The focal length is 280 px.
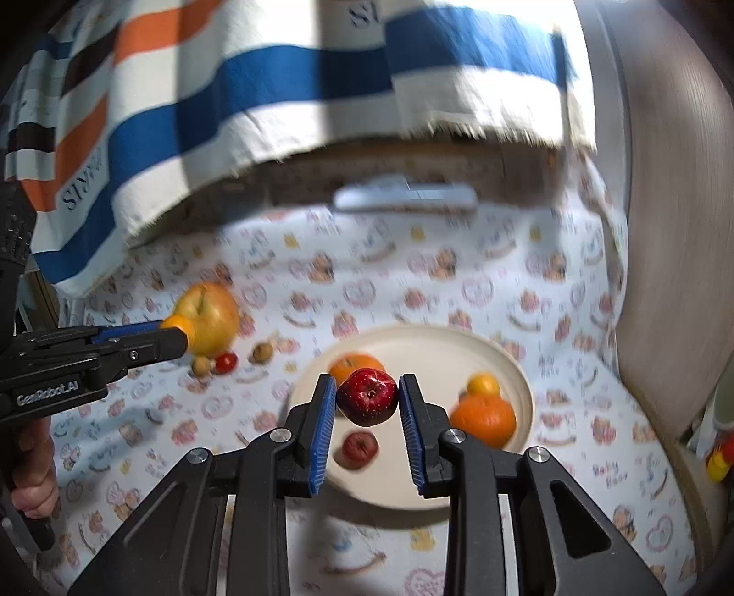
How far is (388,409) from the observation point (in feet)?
0.378

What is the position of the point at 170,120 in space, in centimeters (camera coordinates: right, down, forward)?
(-19.6, -18.9, 18.1)

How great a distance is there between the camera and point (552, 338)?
26.6 cm

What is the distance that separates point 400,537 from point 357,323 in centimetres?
23.2

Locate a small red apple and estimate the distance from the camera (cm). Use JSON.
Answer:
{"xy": [367, 397], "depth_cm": 11.4}

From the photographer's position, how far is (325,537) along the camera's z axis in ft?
0.440

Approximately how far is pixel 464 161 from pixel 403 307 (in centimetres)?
22.7

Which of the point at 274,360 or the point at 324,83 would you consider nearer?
the point at 324,83

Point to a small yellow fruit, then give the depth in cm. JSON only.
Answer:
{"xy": [484, 384], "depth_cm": 20.6}

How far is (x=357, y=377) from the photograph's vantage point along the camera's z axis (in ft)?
0.394

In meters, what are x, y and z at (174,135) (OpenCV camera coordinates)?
(-0.194, -0.174, 0.192)

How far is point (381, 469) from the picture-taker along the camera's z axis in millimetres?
176

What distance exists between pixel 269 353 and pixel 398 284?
0.160 m

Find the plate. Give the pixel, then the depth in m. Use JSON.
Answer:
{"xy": [519, 381], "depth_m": 0.210}

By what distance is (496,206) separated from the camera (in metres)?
0.250

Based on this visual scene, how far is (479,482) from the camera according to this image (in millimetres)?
55

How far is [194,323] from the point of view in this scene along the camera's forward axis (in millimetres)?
267

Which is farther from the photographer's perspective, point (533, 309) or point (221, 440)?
point (533, 309)

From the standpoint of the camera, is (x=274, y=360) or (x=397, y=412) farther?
(x=274, y=360)

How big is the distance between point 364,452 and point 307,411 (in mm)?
101

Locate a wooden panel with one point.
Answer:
[679,229]
